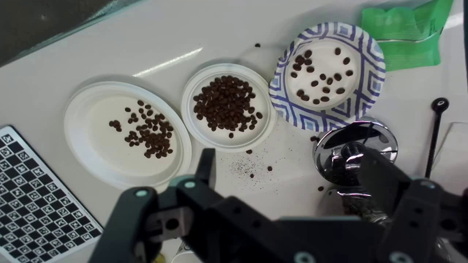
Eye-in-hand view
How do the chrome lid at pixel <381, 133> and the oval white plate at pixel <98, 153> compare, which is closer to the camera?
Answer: The chrome lid
